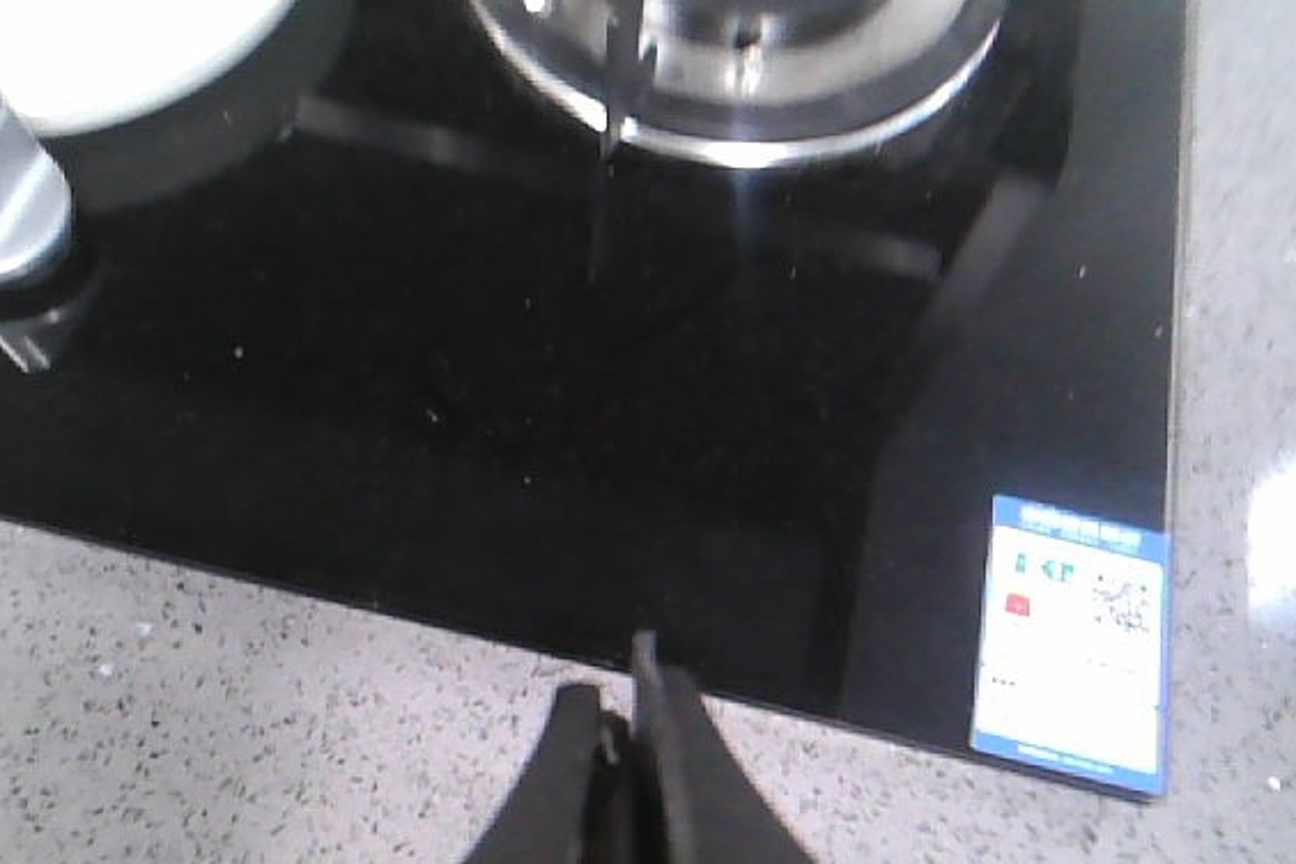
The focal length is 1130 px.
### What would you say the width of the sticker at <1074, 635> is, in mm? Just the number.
46

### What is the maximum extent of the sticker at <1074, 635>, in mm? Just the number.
67

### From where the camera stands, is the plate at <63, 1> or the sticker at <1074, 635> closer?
sticker

